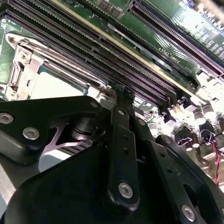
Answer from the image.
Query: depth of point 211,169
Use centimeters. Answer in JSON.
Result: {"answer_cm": 18.0}
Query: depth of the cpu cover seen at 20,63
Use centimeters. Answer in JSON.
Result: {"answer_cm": 14.3}
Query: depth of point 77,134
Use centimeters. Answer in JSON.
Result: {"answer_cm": 10.8}
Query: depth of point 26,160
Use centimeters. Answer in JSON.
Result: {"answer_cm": 7.0}
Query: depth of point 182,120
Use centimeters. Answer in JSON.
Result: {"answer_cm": 17.0}
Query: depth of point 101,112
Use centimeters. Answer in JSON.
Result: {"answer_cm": 11.6}
